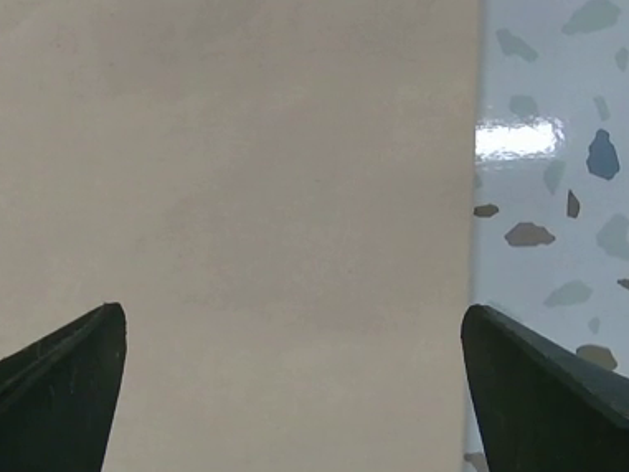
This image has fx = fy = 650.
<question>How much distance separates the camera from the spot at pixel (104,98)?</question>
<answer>0.266 m</answer>
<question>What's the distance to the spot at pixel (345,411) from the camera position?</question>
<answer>0.323 m</answer>
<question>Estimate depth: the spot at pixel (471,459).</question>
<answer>0.336 m</answer>
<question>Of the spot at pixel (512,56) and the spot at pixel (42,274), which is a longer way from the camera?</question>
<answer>The spot at pixel (42,274)</answer>
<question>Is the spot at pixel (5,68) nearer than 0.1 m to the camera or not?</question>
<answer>No</answer>
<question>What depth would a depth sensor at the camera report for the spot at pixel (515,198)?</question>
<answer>0.277 m</answer>
